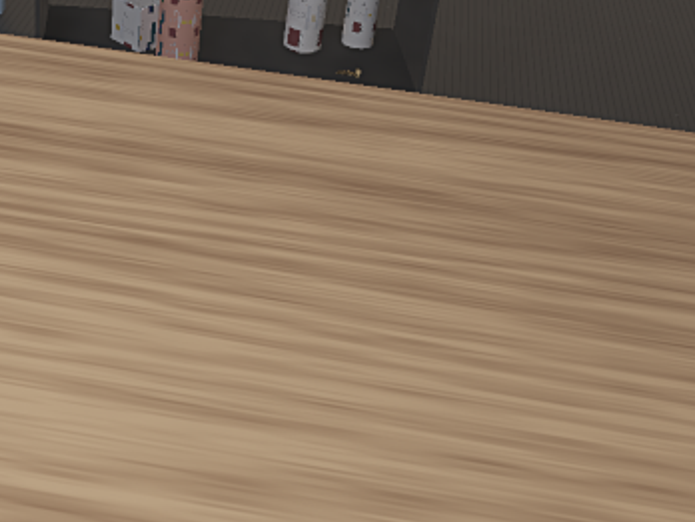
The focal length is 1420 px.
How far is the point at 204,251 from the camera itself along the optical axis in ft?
2.176

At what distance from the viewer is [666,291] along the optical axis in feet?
2.267

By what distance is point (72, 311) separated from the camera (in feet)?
1.981

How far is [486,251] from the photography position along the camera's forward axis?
70.0cm

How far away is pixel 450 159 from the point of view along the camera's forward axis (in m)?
0.783
